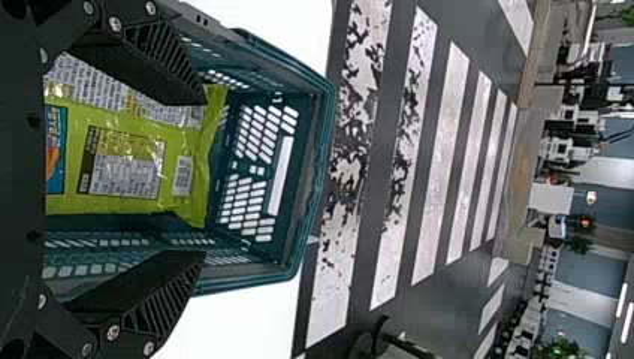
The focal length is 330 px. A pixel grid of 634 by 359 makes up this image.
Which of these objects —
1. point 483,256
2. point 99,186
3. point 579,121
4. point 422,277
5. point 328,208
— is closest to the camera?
point 99,186

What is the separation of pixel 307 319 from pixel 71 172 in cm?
184.0

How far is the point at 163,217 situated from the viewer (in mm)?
372

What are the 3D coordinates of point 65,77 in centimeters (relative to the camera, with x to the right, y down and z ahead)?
(-19.9, -8.0, 25.4)

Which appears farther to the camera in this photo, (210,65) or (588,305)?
(588,305)

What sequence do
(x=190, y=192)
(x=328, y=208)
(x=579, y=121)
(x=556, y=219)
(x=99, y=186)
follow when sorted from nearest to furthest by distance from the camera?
(x=99, y=186) → (x=190, y=192) → (x=328, y=208) → (x=579, y=121) → (x=556, y=219)

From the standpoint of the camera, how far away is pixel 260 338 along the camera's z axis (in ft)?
1.75

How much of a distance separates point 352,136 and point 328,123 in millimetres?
1629

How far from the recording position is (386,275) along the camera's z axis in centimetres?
259.8

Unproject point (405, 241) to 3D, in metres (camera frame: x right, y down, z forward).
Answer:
(0.764, 0.548, 2.788)

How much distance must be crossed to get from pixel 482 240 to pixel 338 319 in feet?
11.96

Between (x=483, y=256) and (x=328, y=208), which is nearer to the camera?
(x=328, y=208)

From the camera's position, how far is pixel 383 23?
1.99 meters

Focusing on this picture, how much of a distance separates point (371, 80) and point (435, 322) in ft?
10.37

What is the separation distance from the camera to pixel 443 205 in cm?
335.9

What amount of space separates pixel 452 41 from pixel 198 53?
10.028ft

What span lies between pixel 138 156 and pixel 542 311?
44.585 feet

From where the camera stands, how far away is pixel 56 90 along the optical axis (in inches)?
9.84

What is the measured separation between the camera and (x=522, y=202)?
641.9cm

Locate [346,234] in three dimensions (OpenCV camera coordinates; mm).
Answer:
(184, 356, 2059)

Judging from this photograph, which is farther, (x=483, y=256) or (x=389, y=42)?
(x=483, y=256)

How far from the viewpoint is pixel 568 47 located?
7033 mm

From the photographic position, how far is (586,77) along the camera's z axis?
666.8 cm
